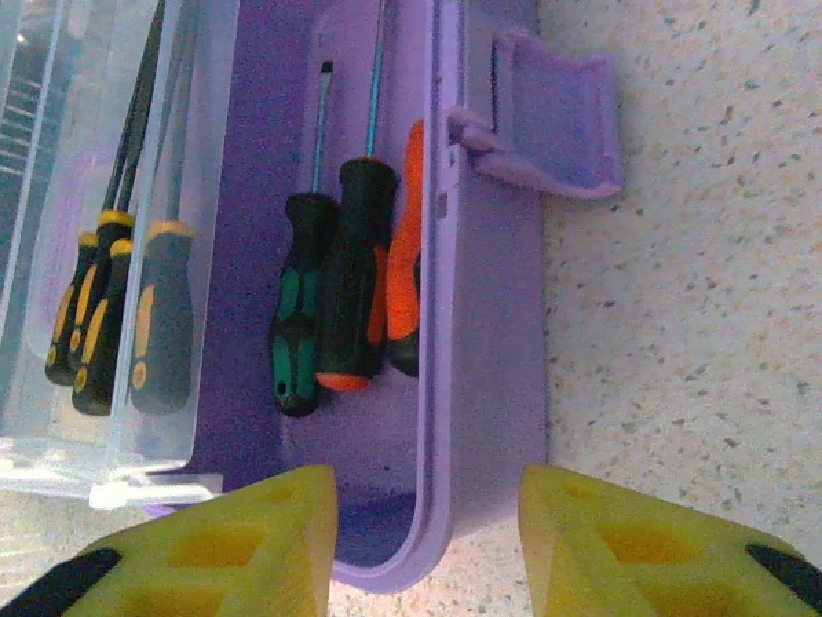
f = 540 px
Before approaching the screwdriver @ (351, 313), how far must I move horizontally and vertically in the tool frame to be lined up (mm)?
Move 26 mm to the left and 21 mm down.
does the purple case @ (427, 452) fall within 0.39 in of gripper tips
no
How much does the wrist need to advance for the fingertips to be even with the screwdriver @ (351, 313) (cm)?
Something like 10 cm.
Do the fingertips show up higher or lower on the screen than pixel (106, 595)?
In the photo, the fingertips appear higher than pixel (106, 595).
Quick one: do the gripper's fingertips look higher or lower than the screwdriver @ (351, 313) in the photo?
The gripper's fingertips are lower in the photo.
